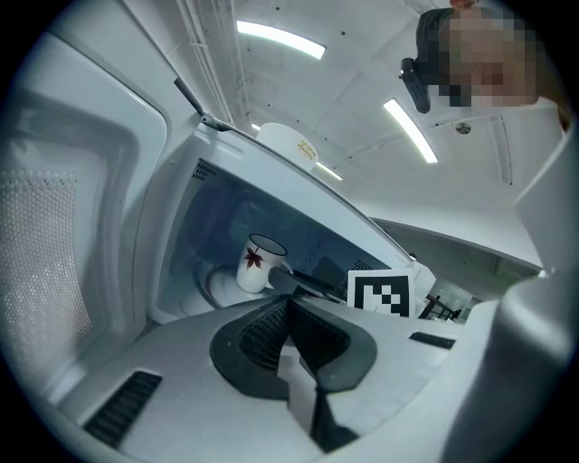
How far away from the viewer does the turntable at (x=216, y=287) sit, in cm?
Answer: 21.2 centimeters
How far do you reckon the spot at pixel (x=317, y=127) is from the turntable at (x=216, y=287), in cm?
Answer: 469.8 centimeters
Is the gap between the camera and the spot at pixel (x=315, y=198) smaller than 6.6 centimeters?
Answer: no
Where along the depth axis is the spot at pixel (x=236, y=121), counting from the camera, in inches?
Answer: 151.9 inches
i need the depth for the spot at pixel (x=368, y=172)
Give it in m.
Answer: 4.025 meters
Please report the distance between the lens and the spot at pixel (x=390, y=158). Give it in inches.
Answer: 113.7 inches
